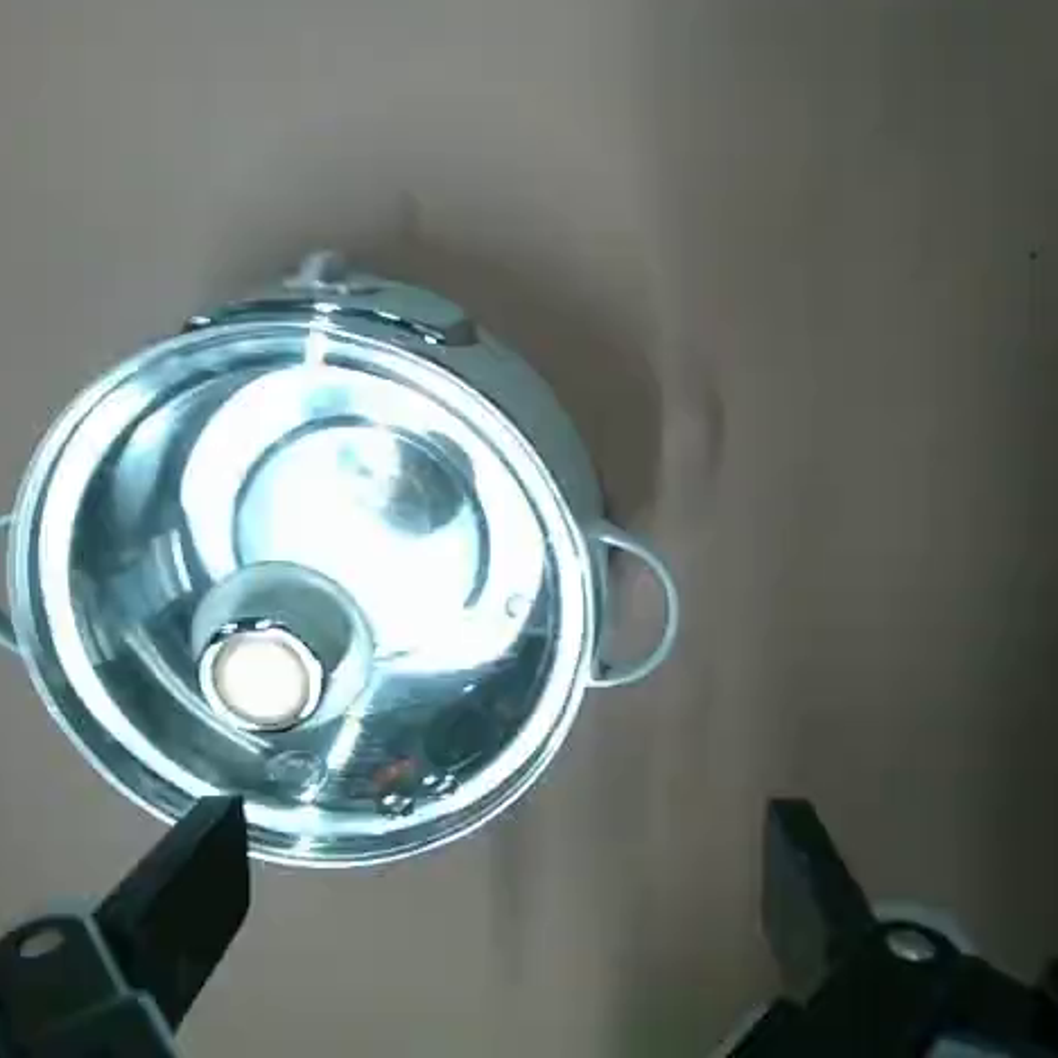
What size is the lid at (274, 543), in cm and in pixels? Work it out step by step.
True span ≈ 23.8 cm
Edges: (168, 344), (436, 844)
Span in the image = √((436 − 168)² + (844 − 344)²) = 567 px
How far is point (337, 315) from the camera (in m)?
0.352
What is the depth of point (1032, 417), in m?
0.469
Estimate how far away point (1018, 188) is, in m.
0.437
